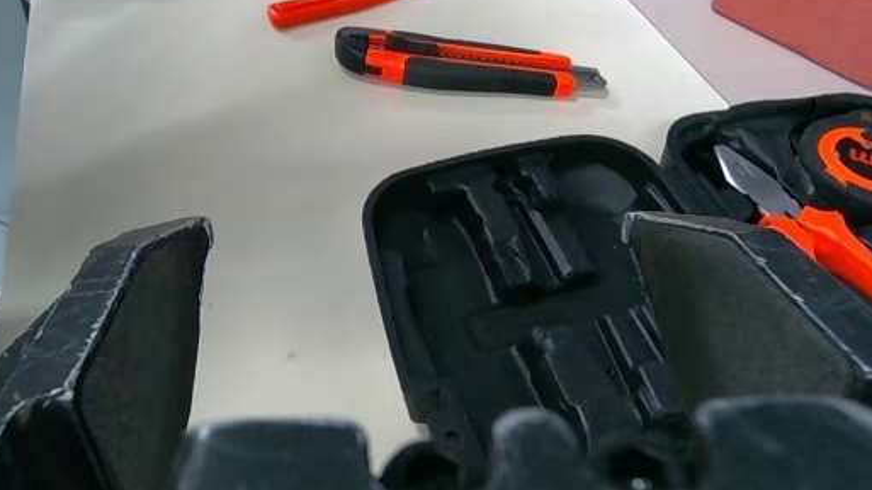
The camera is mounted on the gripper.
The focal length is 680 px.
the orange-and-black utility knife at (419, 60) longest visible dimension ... 14.6 centimetres
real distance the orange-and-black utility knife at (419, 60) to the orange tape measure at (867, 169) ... 21.0 centimetres
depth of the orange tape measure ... 29.1 centimetres
